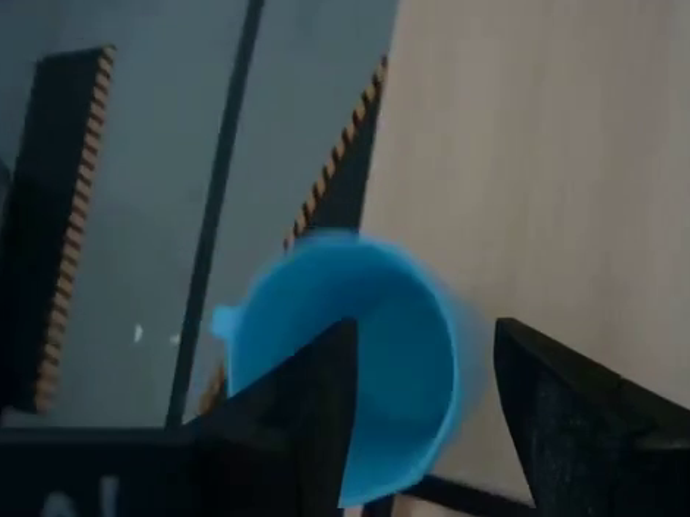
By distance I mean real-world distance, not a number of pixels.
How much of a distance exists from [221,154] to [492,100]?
1459 millimetres

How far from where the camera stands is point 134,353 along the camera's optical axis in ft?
5.389

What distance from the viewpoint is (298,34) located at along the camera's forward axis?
153.9 cm

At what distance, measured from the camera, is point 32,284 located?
190.2cm

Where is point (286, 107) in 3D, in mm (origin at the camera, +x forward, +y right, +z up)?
(1504, -179, 471)

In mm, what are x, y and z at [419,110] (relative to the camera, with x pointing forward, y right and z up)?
(260, 42, 82)

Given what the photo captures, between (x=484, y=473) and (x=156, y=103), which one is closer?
(x=484, y=473)

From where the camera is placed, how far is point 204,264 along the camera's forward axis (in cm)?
155.8

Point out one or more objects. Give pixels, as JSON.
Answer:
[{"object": "blue mug", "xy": [361, 361]}]

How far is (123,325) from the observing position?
1686mm

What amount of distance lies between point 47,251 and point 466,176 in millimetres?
2039

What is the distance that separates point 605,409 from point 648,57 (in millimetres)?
220

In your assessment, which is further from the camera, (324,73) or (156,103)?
(156,103)

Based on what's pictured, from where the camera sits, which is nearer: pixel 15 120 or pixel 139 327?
pixel 139 327

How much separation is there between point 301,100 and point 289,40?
233 mm

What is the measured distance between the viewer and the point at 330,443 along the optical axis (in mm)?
76

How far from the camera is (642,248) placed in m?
0.198

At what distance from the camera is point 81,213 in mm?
1879
